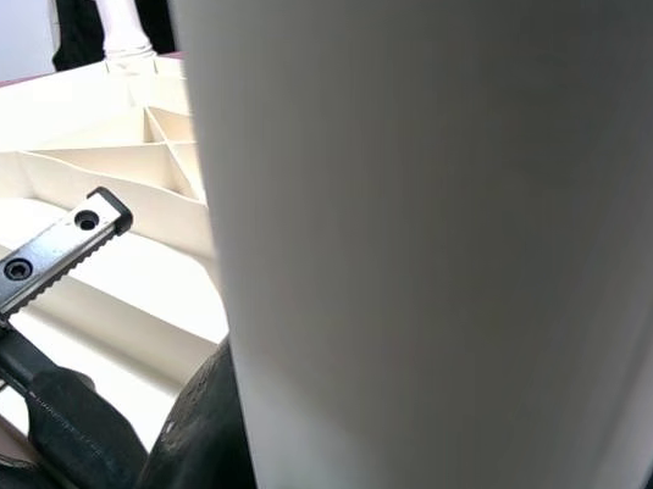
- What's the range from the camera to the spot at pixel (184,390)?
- 74 mm
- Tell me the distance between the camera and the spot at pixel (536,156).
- 38 mm
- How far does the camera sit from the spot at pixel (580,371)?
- 46 mm
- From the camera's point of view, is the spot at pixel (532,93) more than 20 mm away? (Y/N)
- Y
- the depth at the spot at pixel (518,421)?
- 49 mm
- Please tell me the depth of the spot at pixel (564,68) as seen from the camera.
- 35 mm
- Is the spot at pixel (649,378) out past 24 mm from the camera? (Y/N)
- Y
